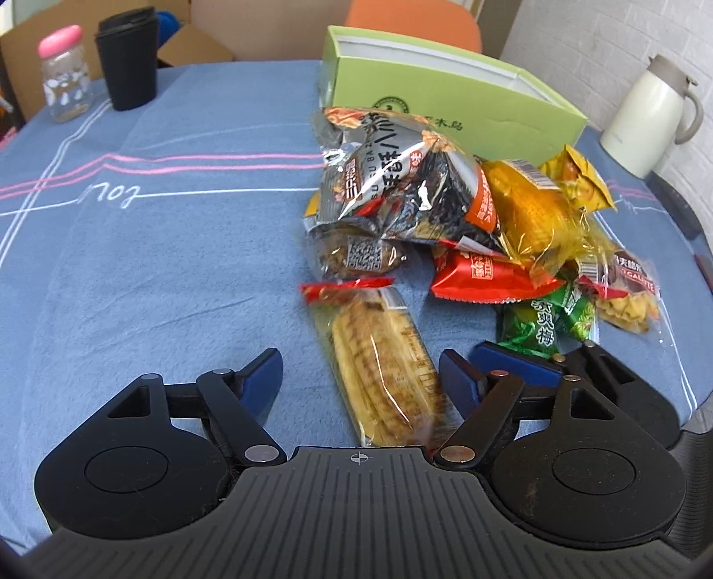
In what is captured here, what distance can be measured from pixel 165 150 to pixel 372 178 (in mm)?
227

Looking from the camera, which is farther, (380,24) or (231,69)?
(380,24)

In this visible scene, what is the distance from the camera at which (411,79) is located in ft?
0.799

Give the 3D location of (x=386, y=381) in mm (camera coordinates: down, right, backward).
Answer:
(46, 10, -146)

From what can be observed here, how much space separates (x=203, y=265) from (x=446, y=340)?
154 millimetres

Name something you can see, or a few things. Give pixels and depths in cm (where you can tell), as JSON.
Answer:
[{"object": "blue table", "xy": [156, 267], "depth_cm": 18.1}, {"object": "clear-wrapped bread snack", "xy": [379, 370]}, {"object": "green box", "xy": [446, 107], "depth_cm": 26.9}]

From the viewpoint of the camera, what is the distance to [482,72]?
37.8 cm

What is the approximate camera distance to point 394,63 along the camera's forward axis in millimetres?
229

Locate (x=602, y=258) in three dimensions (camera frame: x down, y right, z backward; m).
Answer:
(-0.014, 0.164, -0.186)

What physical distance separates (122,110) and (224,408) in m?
0.421

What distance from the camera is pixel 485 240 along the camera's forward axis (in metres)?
0.174

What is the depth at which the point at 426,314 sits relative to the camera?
198 millimetres

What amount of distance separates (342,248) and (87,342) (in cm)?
16.3

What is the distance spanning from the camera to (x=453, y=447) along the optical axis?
2.51 inches

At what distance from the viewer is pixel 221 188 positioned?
234 mm

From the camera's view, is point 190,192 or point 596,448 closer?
point 596,448

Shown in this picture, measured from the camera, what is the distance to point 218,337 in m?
0.165

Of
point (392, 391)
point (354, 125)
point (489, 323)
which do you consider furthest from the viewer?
point (489, 323)
